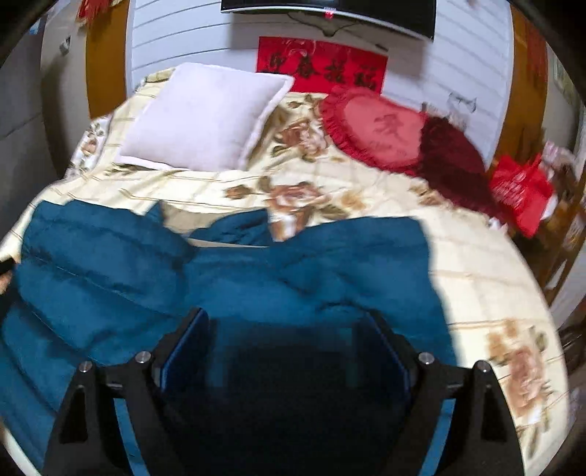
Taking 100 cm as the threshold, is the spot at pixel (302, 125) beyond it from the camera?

No.

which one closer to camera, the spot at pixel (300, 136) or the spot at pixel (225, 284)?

The spot at pixel (225, 284).

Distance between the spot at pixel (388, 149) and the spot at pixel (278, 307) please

71.9 cm.

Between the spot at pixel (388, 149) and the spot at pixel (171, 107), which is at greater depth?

The spot at pixel (388, 149).

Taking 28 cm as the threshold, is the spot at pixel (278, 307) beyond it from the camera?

No.

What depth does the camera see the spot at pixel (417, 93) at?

60.5 cm.

